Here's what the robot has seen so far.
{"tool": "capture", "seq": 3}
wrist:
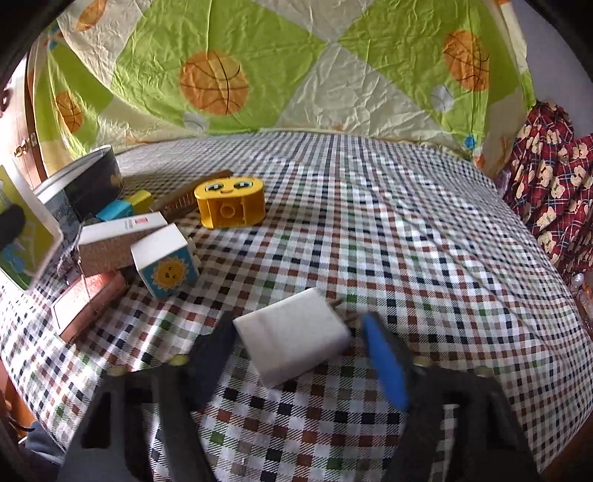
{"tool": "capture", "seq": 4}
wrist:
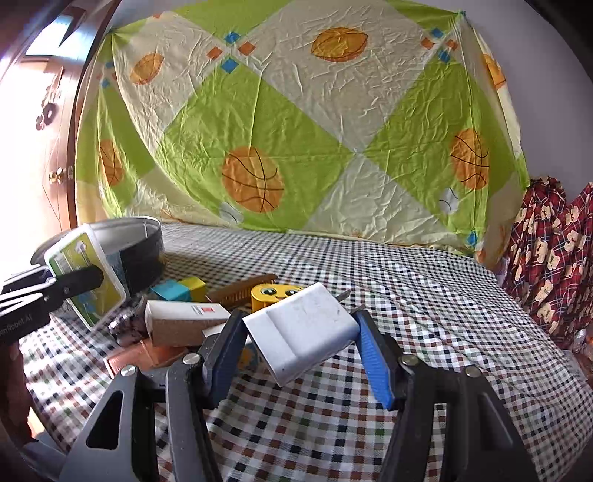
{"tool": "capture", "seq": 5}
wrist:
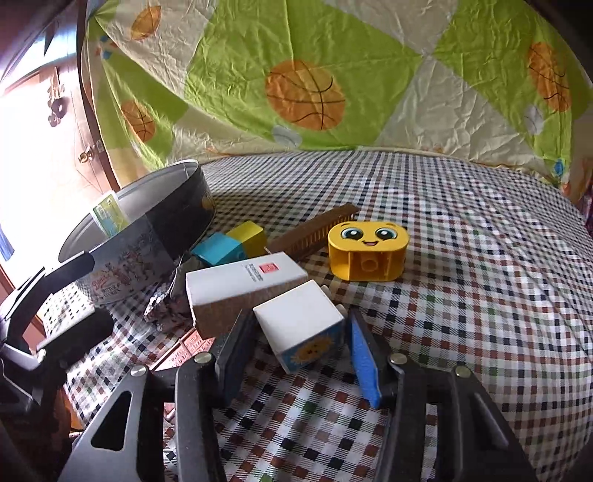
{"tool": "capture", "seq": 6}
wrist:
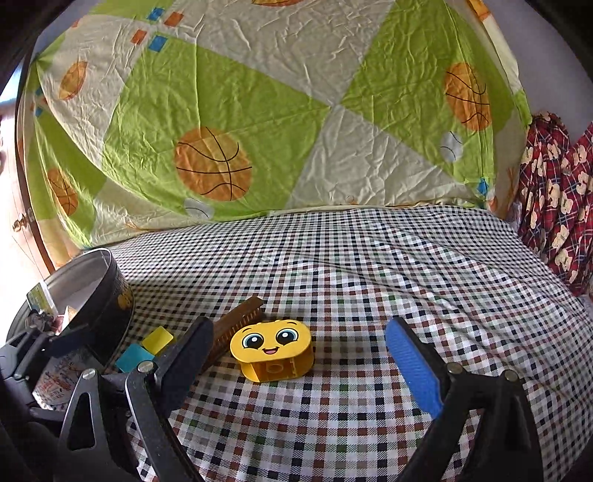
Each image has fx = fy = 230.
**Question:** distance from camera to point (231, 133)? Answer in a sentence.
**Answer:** Point (231, 133) has a depth from the camera of 14.0 in.

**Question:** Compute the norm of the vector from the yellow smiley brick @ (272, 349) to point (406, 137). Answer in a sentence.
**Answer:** The yellow smiley brick @ (272, 349) and point (406, 137) sit about 16.4 in from each other.

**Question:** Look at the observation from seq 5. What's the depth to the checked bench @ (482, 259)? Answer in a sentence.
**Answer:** The checked bench @ (482, 259) lies at roughly 6.4 in from the camera.

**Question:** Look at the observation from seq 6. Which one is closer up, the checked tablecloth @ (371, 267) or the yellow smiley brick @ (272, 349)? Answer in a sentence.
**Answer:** Of the checked tablecloth @ (371, 267) and the yellow smiley brick @ (272, 349), nearest the camera position is the yellow smiley brick.

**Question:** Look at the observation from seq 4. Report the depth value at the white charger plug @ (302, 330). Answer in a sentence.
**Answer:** Seen from the camera, the white charger plug @ (302, 330) lies at a depth of 4.0 in.

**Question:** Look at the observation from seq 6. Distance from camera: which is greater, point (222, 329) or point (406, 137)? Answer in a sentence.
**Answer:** In terms of distance to the camera, between point (222, 329) and point (406, 137) the larger belongs to point (406, 137).

